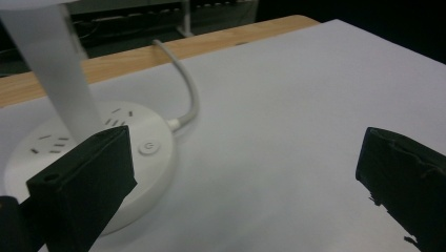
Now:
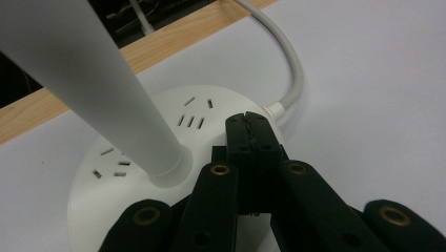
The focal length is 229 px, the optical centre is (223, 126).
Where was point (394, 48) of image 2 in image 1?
[254, 99]
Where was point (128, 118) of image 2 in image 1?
[80, 105]
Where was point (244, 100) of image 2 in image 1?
[154, 114]
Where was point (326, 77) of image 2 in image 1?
[213, 110]
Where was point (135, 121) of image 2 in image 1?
[83, 108]
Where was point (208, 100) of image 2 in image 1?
[130, 111]
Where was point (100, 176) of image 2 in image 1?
[37, 152]
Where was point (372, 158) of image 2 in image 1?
[228, 157]
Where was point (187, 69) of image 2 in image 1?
[117, 92]
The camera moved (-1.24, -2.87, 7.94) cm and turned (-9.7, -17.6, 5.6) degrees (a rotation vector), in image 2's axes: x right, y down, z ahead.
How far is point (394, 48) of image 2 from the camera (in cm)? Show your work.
In image 1: (254, 99)
Lens distortion: small
Corrected for the turn = (254, 99) rotated by (9.7, 17.6, -5.6) degrees = (329, 46)
Disparity in x = 329 - 394 = -65 px
Pixels from centre = 329 - 223 = 106 px
Depth = (focal length * move right - pixels from centre * move ahead) / disparity = (229 * (-1.24) - 106 * 7.94) / (-65) = (-283.96 - 841.64) / (-65) = -1125.6 / (-65) = 17.3 cm
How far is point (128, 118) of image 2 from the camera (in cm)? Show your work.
In image 1: (80, 105)
Lens distortion: small
Corrected for the turn = (80, 105) rotated by (9.7, 17.6, -5.6) degrees = (159, 80)
Disparity in y = 80 - 118 = -38 px
Pixels from centre = 80 - 126 = -46 px
Depth = (focal length * move down - pixels from centre * move ahead) / disparity = (229 * (-2.87) - (-46) * 7.94) / (-38) = (-657.23 - (-365.24)) / (-38) = -291.99 / (-38) = 7.7 cm
